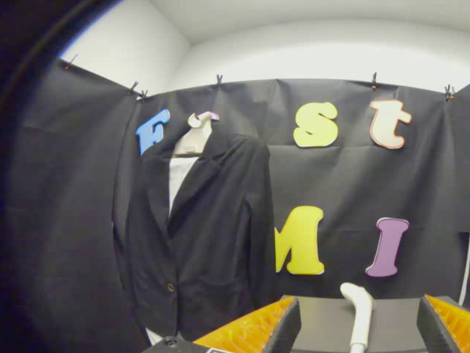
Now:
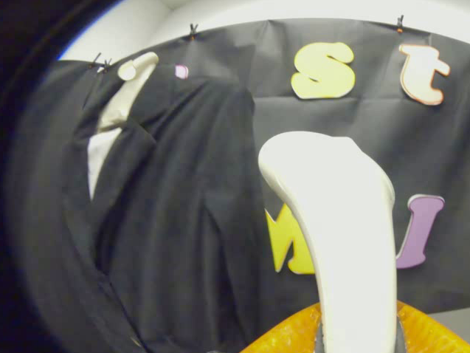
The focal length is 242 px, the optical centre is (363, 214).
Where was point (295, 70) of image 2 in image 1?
[296, 125]
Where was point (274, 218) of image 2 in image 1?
[279, 230]
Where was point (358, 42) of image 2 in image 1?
[341, 100]
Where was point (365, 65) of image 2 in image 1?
[346, 119]
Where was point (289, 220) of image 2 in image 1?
[290, 232]
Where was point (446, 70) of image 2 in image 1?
[407, 118]
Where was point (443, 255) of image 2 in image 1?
[413, 269]
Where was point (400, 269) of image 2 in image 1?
[376, 278]
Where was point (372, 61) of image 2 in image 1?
[351, 116]
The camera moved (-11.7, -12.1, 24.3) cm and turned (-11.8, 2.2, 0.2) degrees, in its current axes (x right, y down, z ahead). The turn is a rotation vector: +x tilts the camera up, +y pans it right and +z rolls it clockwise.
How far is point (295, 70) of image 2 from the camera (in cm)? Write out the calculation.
Match in image 1: (296, 125)
Lens distortion: too large to triangulate
Depth ≈ 59.8 cm
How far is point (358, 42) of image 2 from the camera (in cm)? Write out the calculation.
Match in image 1: (341, 100)
Lens distortion: too large to triangulate
Depth ≈ 61.1 cm
